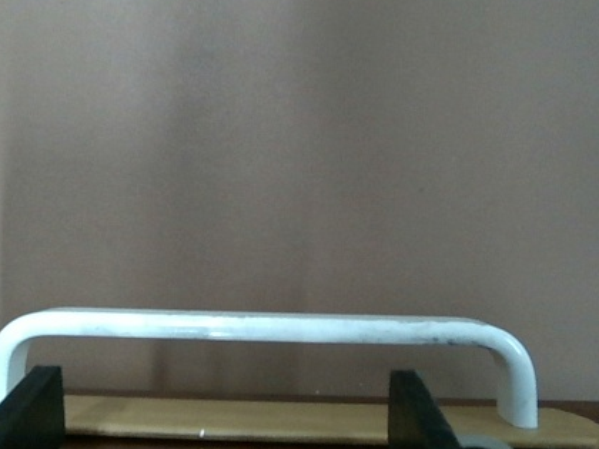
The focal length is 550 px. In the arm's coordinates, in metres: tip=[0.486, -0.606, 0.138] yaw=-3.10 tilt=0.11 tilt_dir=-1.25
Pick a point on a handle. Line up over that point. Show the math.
Handle: at (257, 327)
Going straight down, the gripper lands at: (252, 306)
Gap right in the image ≈ 0.009 m
Gap up in the image ≈ 0.019 m (measured in the arm's xy plane; from this camera angle, the point appears below the landing spot)
Image right, in the arm's axes = (cos(yaw), sin(yaw)) = (cos(-3.10), sin(-3.10)) = (-0.999, -0.042)
Image up, in the arm's axes = (-sin(yaw), cos(yaw)) = (0.042, -0.999)
Move = gap right * image right + gap up * image up = 0.009 * (-0.999, -0.042) + 0.019 * (0.042, -0.999) = (-0.008, -0.019) m
Goal = tip + move = (0.486, -0.606) + (-0.008, -0.019) = (0.478, -0.625) m
Distance to move = sqrt((-0.008)^2 + (-0.019)^2) = 0.021 m
Lined up to begin with (within 0.02 m)? 0.021 >= 0.02, so no
